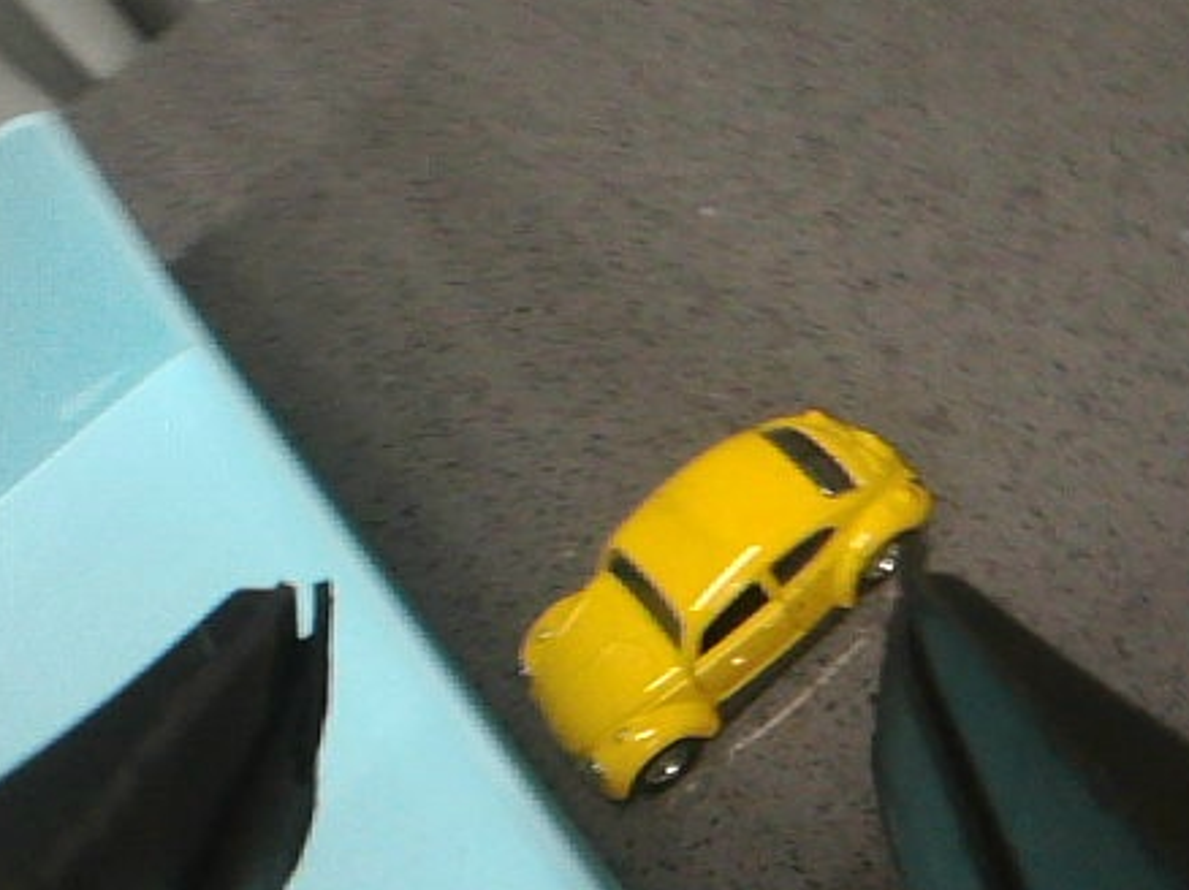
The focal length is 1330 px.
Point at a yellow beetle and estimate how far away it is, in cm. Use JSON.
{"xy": [799, 511], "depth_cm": 29.5}
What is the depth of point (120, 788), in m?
0.079
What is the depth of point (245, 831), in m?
0.096
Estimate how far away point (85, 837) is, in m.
0.074
